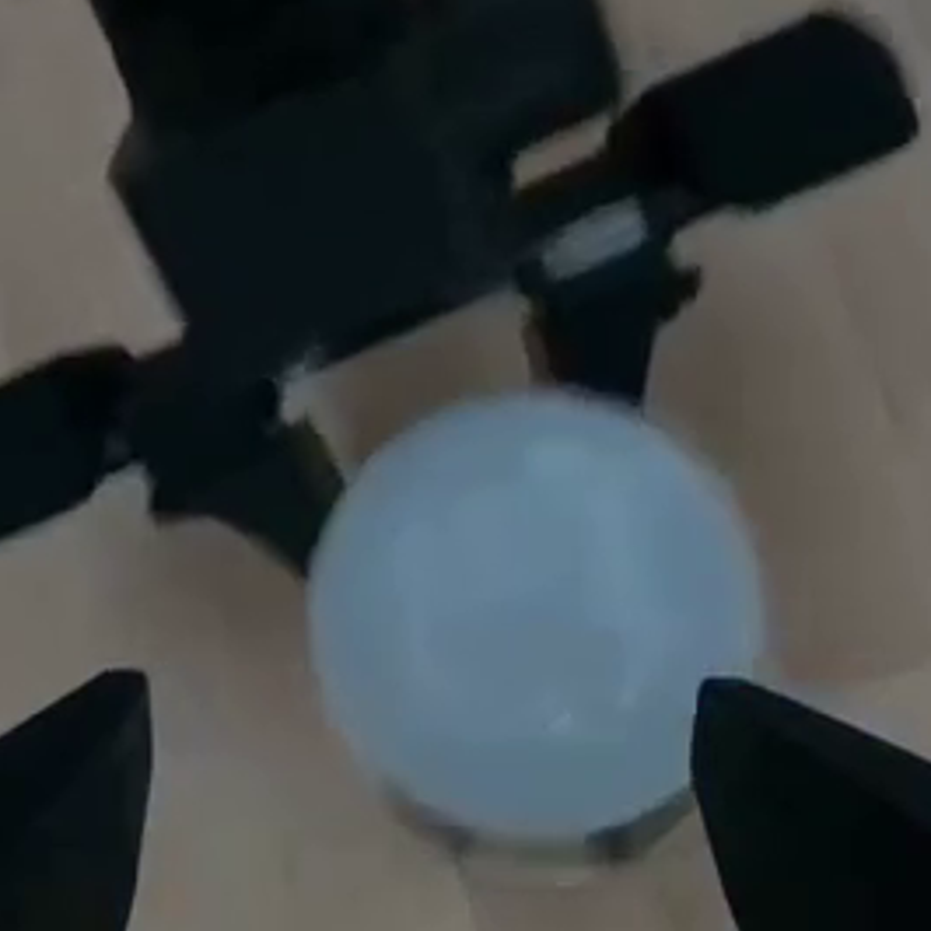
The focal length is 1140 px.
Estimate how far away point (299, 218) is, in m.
0.143
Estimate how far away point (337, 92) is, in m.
0.136
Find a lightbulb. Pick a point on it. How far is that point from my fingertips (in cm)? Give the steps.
Where the fingertips would meet: pixel (427, 703), depth: about 10.9 cm
Lightbulb: pixel (533, 561), depth: about 14.2 cm
Ahead = object depth - fingertip depth = 14.2 - 10.9 = 3.3 cm
Right of the fingertips: about 1.6 cm
Down from the fingertips: about -1.2 cm
Straight-line distance = sqrt(ahead^2 + right^2 + down^2) = sqrt(3.3^2 + 1.6^2 + (-1.2)^2) = 3.9 cm
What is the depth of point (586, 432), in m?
0.148
